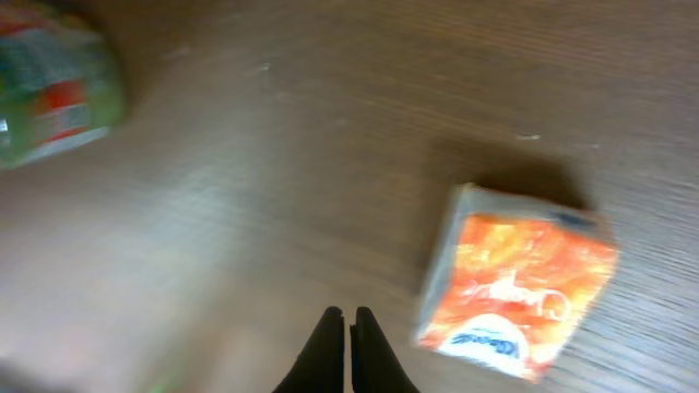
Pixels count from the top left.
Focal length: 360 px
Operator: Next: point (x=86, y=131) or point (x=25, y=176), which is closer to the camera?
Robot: Point (x=86, y=131).
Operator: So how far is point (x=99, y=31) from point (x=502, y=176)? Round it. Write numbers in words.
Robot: Eight inches.
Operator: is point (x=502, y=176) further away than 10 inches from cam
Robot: No.
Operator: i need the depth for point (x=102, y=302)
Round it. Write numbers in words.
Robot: Eleven inches.
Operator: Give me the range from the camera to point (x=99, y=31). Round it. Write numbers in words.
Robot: Seven inches.
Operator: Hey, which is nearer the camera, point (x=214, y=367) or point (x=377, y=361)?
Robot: Point (x=377, y=361).
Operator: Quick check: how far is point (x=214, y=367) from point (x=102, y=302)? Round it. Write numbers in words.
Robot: Four inches.
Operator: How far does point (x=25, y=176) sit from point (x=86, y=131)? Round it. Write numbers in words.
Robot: Five inches.
